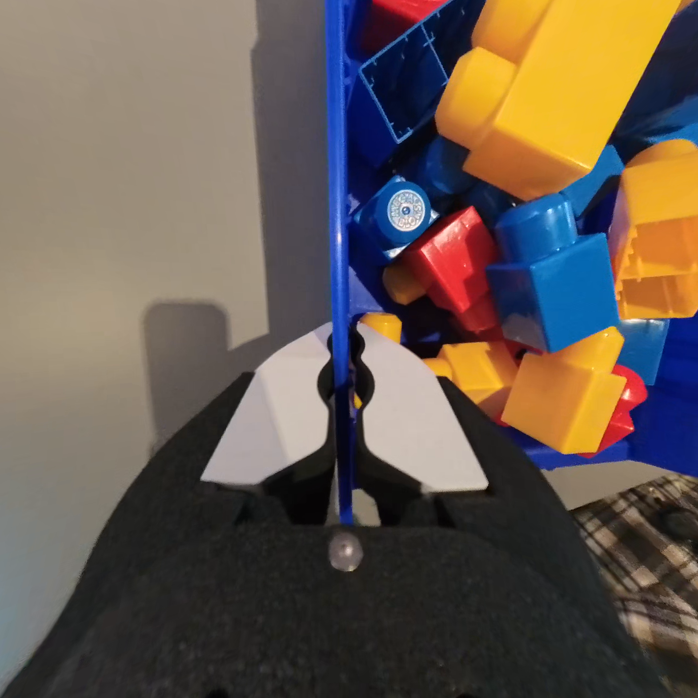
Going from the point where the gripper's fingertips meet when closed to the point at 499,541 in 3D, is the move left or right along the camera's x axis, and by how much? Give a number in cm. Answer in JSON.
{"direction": "right", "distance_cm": 2.9}

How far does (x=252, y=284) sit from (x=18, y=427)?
177 mm

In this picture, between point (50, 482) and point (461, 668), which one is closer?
point (461, 668)

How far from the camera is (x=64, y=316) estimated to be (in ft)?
0.587

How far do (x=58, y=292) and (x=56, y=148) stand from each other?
0.257 feet

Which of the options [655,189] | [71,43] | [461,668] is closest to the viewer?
[461,668]

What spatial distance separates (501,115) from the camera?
99 millimetres

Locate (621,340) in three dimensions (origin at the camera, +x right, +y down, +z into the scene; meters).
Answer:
(0.119, -0.004, 0.127)

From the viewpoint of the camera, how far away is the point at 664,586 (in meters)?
0.278

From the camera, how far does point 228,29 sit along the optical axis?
0.524ft

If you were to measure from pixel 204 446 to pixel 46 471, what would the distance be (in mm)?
220

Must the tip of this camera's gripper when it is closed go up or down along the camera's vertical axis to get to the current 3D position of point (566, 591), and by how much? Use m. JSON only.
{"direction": "down", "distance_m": 0.050}

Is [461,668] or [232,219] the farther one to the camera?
[232,219]

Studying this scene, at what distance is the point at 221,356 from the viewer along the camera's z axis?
19.7cm

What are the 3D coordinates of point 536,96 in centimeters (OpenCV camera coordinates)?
(6.3, -8.4, 9.8)

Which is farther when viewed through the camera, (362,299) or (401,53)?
(362,299)

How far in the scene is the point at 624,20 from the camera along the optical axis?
0.299 feet

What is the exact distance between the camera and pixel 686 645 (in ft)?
0.820

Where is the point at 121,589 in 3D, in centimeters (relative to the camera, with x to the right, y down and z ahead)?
(-3.7, 3.9, 4.7)

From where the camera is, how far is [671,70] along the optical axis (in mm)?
113

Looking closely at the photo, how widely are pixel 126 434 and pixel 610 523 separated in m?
0.460

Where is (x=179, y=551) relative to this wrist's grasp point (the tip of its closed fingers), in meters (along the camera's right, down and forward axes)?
(-0.028, 0.044, -0.095)

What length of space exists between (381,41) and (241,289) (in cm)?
15.0

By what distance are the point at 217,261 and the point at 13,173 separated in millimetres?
112

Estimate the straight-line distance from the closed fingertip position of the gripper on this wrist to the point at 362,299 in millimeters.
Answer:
44

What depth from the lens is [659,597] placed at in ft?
0.902

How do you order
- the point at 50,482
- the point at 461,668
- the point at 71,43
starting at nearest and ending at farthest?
the point at 461,668
the point at 71,43
the point at 50,482
